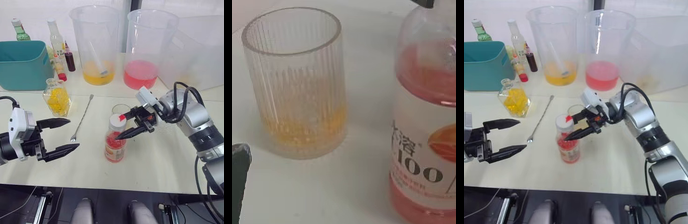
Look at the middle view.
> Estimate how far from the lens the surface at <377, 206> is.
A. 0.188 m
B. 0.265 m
B. 0.265 m
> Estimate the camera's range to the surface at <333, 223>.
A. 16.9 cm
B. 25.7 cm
B. 25.7 cm
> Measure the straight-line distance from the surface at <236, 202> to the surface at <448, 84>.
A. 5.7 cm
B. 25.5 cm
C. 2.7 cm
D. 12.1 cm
D. 12.1 cm
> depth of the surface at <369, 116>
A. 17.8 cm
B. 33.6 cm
B. 33.6 cm
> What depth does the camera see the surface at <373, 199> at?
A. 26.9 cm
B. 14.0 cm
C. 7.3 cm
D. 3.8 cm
A. 26.9 cm
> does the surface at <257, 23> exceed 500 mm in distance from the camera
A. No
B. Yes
A. No
